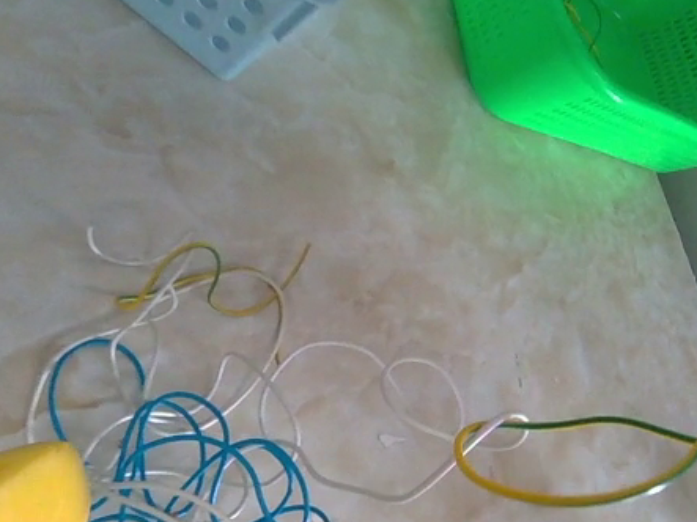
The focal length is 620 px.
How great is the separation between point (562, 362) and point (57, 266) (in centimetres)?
31.2

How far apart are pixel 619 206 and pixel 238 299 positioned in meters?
0.39

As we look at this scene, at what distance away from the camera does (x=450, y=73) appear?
1.405 ft

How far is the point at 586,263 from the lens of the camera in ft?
1.53

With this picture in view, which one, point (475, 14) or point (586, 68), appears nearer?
point (586, 68)

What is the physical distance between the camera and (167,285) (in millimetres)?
256

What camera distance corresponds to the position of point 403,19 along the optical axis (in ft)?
1.35

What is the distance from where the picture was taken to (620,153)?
0.52 m

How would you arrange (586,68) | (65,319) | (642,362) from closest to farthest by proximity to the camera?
(65,319) → (586,68) → (642,362)

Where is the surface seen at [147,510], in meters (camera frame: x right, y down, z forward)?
(-0.068, 0.085, 0.215)

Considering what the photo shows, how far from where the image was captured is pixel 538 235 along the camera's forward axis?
43.6 centimetres

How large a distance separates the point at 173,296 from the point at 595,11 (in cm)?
55.2

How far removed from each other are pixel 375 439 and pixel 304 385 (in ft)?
0.15

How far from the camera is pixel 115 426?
22.8 centimetres

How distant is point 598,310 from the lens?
1.498 ft

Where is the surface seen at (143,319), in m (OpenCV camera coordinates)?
(-0.079, 0.023, 0.246)

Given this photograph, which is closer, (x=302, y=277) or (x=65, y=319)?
(x=65, y=319)

